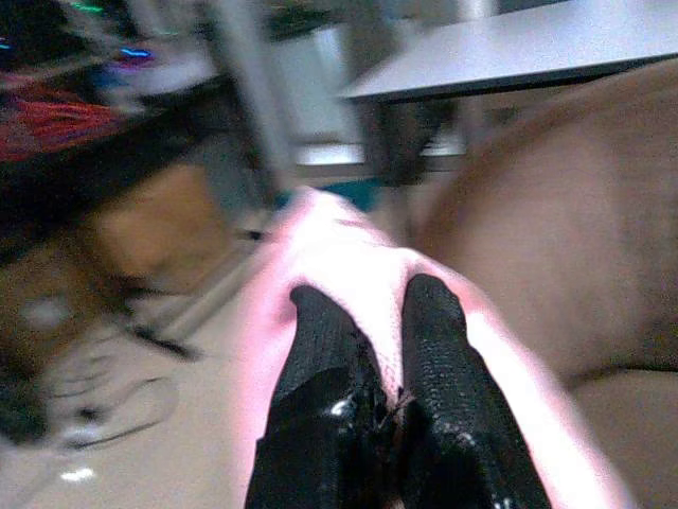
The distance of the surface at <505, 221> from the surface at <539, 291> is about 8.8 cm.
The depth of the surface at <332, 309> is 7.4 cm.
The surface at <90, 129> and the surface at <463, 237> are 102.4 cm apart.
The surface at <90, 129> is at a depth of 109.2 cm.
The range from the camera to the surface at <539, 291> is 48.6 cm.
The surface at <623, 232> sits 50.5 cm from the camera.
The camera sees the surface at <608, 183> at a depth of 50.4 cm.
